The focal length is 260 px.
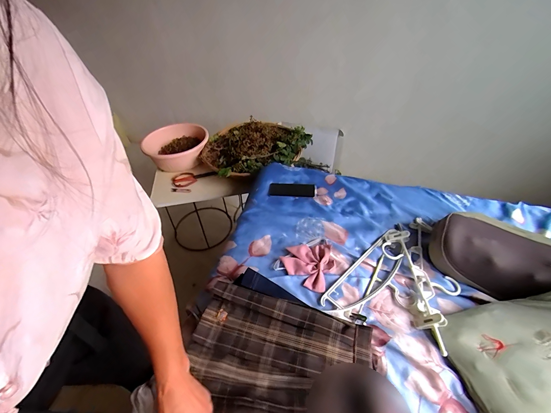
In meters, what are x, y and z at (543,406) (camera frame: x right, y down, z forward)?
(0.467, 0.349, 0.458)

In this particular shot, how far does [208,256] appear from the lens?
1402mm

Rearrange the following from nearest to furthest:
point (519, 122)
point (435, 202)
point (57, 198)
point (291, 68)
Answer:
point (57, 198), point (519, 122), point (435, 202), point (291, 68)

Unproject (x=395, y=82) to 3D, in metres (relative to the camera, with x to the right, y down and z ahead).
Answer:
(0.425, -0.436, 0.927)

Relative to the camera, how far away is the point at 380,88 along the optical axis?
1026 millimetres

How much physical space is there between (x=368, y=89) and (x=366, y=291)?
84.4 cm

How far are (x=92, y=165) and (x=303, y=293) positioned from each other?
56.1cm

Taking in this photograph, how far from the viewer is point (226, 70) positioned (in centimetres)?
185.1

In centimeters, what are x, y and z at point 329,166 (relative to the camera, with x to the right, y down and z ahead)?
(34.0, -25.3, 164.3)

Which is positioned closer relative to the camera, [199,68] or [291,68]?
[291,68]

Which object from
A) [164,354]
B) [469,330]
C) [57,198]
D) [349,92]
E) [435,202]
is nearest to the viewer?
[57,198]

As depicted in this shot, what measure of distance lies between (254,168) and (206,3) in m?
1.191

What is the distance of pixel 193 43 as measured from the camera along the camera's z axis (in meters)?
1.806

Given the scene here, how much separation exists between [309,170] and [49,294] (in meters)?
0.873

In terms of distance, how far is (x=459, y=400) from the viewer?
1.643 ft

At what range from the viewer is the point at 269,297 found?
632 mm

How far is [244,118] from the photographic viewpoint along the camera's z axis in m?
1.997

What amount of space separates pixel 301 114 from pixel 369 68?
0.596 m

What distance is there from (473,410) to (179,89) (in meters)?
2.343

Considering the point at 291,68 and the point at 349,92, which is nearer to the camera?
the point at 349,92

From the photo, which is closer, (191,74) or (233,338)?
(233,338)

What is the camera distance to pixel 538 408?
18.01 inches

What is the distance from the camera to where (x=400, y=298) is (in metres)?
0.655
